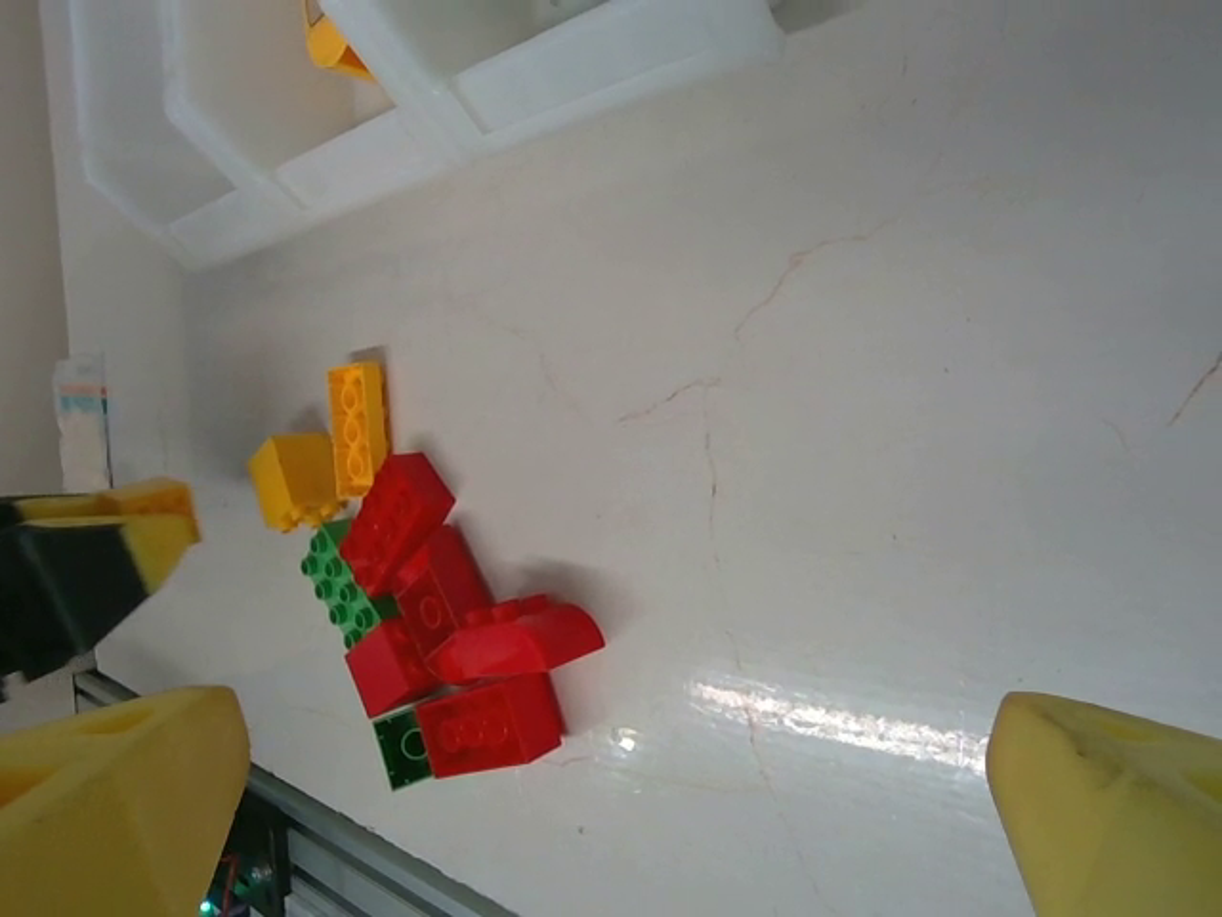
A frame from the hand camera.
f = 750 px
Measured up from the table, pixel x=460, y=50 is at 40 mm.
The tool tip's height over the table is 139 mm.
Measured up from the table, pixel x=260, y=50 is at 46 mm.
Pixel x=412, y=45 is 58 mm above the table.
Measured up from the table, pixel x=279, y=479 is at 31 mm.
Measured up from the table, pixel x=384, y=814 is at 0 mm.
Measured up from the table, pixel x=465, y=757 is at 21 mm.
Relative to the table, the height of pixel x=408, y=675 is 29 mm.
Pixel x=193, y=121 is 74 mm above the table.
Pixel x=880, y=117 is 0 mm above the table.
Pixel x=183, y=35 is 77 mm above the table.
